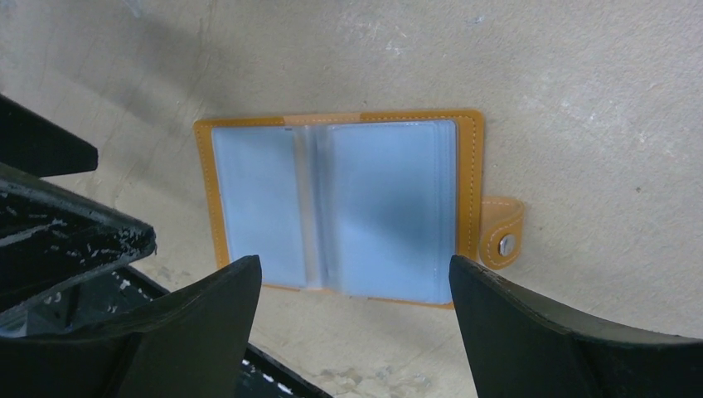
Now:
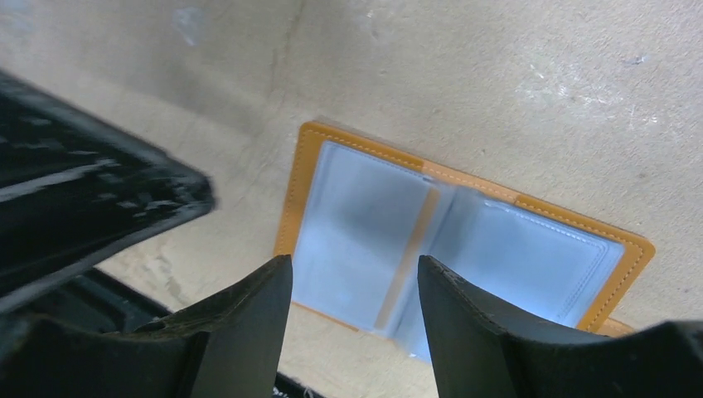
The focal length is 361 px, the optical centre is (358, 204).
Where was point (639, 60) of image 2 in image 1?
[477, 20]
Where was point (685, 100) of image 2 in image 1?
[517, 54]
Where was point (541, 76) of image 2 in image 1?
[404, 35]
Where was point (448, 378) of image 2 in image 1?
on the gripper
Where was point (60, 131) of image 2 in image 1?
moved
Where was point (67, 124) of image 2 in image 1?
moved
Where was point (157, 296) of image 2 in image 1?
hidden
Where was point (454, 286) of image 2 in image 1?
on the gripper
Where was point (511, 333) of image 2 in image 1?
on the gripper
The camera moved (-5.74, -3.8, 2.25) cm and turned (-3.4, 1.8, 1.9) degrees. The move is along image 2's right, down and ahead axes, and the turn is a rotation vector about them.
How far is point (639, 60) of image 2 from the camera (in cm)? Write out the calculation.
In image 1: (477, 20)
Lens distortion: small
Without the rotation = (477, 20) rotated by (3.4, -1.8, -1.9) degrees = (462, -10)
Shift in x = 462 - 639 = -177 px
Pixels from centre = 462 - 358 = 104 px
Depth = (focal length * move right - pixels from centre * move ahead) / shift = (361 * (-5.74) - 104 * 2.25) / (-177) = (-2072.14 - 234) / (-177) = -2306.14 / (-177) = 13.0 cm
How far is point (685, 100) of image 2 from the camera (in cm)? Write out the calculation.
In image 1: (517, 54)
Lens distortion: small
Without the rotation = (517, 54) rotated by (3.4, -1.8, -1.9) degrees = (502, 25)
Shift in x = 502 - 685 = -183 px
Pixels from centre = 502 - 358 = 144 px
Depth = (focal length * move right - pixels from centre * move ahead) / shift = (361 * (-5.74) - 144 * 2.25) / (-183) = (-2072.14 - 324) / (-183) = -2396.14 / (-183) = 13.1 cm
